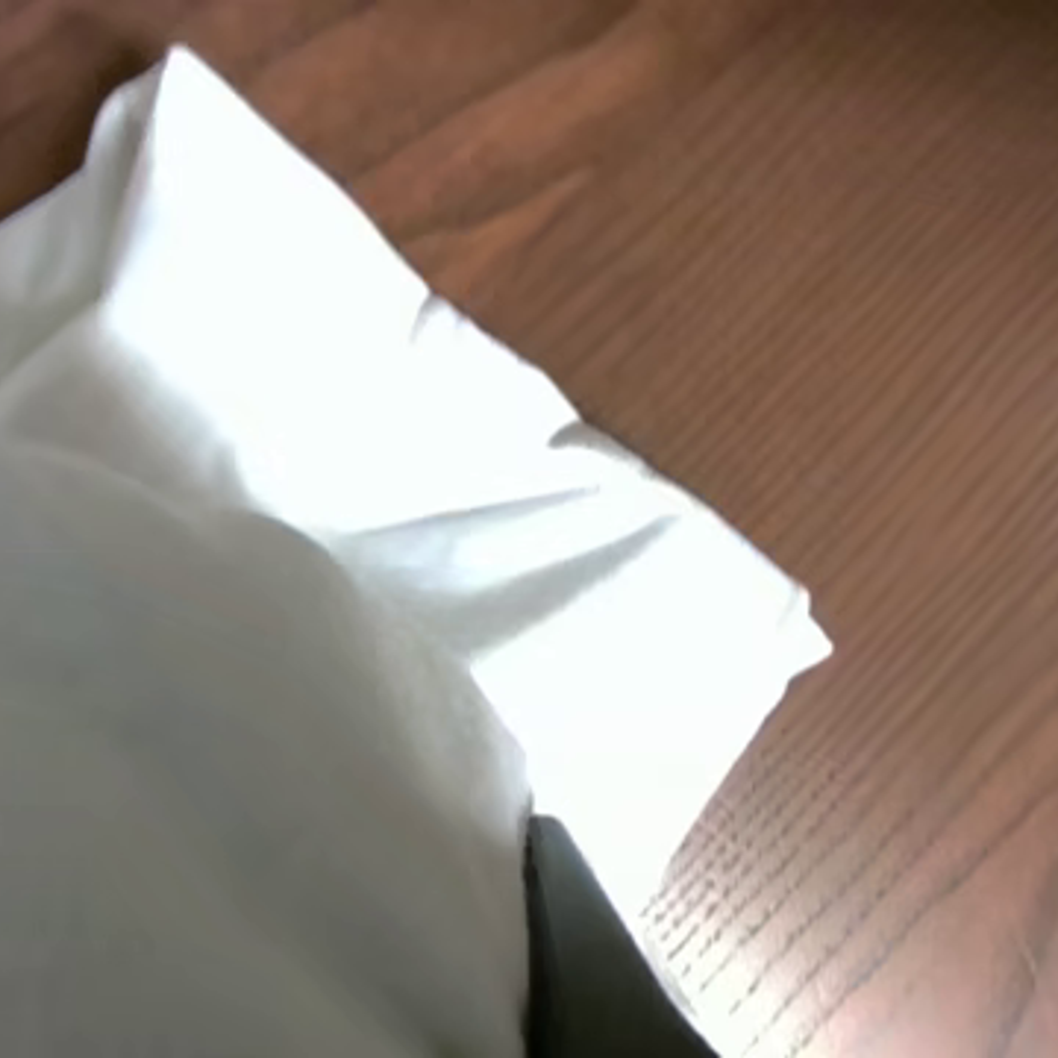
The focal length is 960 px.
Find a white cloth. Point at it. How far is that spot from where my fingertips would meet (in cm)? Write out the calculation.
Where the fingertips would meet: pixel (465, 868), depth ≈ 9.5 cm
White cloth: pixel (186, 327), depth ≈ 16.9 cm
Ahead = object depth - fingertip depth = 16.9 - 9.5 = 7.4 cm
Right of the fingertips ≈ -5.0 cm
Down from the fingertips ≈ -7.0 cm
Total distance = √(ahead² + right² + down²) = √(7.4² + (-5.0)² + (-7.0)²) = 11.3 cm
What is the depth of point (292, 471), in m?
0.17
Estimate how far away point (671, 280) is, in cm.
19.8
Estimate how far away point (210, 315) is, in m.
0.17
